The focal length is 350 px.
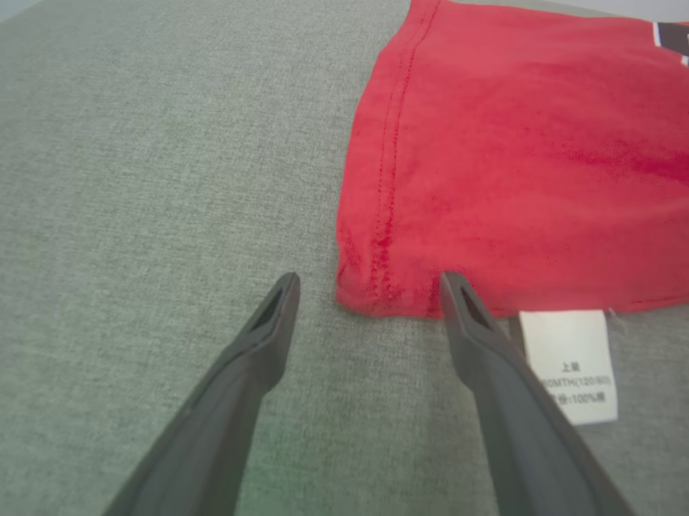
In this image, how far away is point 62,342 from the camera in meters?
0.11

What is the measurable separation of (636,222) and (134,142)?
20.4 centimetres

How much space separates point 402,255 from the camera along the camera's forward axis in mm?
117

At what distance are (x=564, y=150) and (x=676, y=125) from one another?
0.181ft

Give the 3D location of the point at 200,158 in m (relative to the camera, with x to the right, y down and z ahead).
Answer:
(-0.061, -0.042, 0.151)

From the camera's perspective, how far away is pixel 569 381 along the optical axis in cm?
9.9

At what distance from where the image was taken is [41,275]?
4.85 inches

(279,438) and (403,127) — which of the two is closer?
(279,438)

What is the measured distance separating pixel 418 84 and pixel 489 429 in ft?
0.48

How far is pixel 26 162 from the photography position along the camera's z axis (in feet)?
0.50

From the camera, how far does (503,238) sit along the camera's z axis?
0.386ft

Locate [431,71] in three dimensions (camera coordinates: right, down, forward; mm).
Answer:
(41, -88, 163)

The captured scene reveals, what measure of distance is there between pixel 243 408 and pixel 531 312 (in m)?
0.09

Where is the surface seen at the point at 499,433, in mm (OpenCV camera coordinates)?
(30, 34, 64)

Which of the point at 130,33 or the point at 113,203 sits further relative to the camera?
the point at 130,33

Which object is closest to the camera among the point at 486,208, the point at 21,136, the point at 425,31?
the point at 486,208

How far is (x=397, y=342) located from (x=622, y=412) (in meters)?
0.07

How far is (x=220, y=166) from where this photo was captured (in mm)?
148

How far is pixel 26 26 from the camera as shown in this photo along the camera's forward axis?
0.754 feet

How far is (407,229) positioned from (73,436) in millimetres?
120

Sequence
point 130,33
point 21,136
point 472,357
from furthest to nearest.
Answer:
1. point 130,33
2. point 21,136
3. point 472,357

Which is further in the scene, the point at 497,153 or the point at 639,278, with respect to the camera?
the point at 497,153

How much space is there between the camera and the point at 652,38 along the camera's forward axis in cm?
18.3
